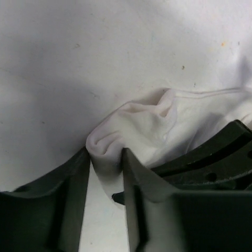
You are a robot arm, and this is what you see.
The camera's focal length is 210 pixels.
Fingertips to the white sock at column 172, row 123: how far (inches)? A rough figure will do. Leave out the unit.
2

